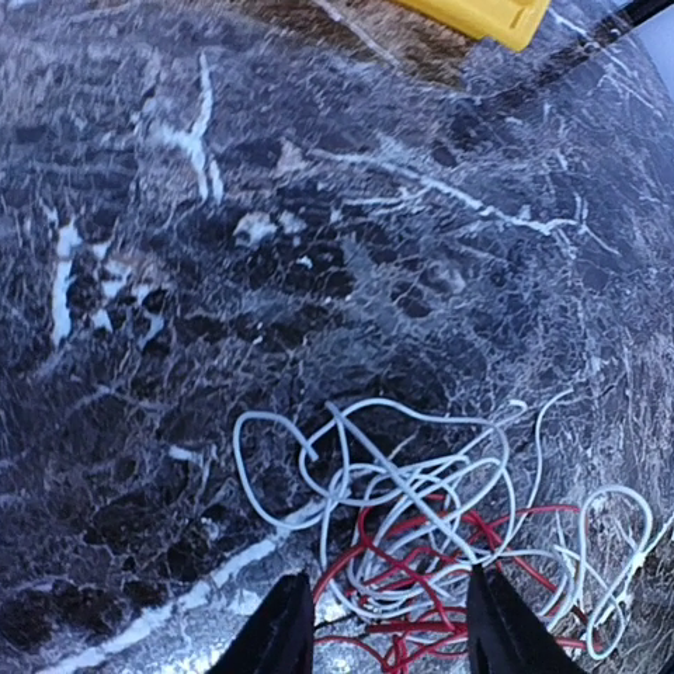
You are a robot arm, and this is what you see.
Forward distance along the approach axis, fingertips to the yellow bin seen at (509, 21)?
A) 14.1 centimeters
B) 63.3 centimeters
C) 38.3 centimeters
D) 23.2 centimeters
D)
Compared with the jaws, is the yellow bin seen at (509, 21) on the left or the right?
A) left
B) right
B)
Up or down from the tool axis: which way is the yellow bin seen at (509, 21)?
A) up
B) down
A)
